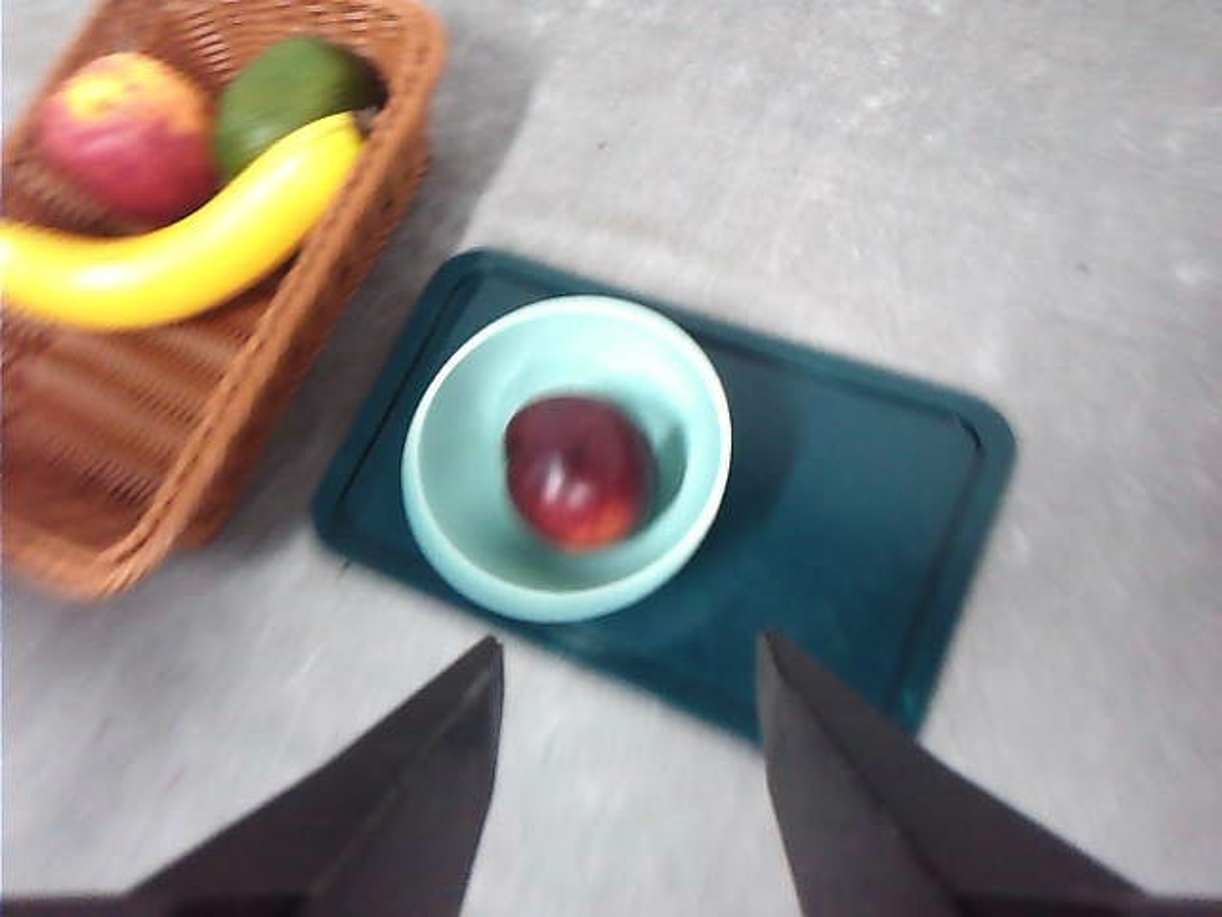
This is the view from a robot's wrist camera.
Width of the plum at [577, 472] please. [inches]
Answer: 2.2
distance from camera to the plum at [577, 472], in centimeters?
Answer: 30.8
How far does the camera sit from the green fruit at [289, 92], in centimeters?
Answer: 37.7
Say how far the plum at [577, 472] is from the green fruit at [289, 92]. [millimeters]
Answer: 221
